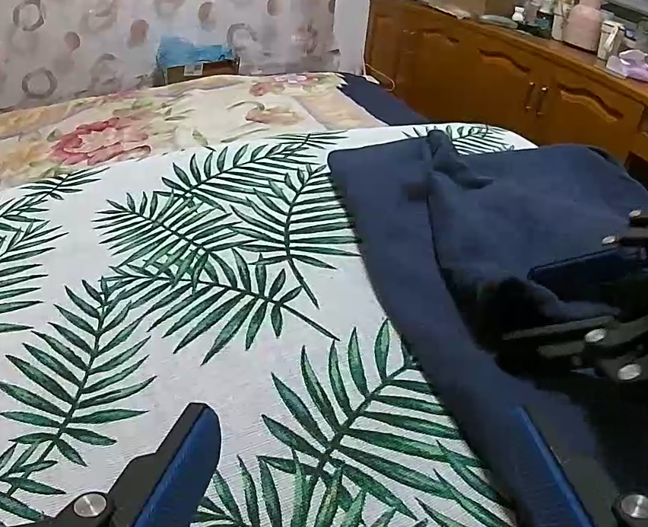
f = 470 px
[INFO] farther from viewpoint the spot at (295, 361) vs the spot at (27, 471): The spot at (295, 361)
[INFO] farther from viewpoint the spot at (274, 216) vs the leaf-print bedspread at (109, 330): The spot at (274, 216)
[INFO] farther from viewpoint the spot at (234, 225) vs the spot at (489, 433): The spot at (234, 225)
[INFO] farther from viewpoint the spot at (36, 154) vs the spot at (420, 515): The spot at (36, 154)
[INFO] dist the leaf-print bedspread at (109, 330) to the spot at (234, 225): 9.9 cm
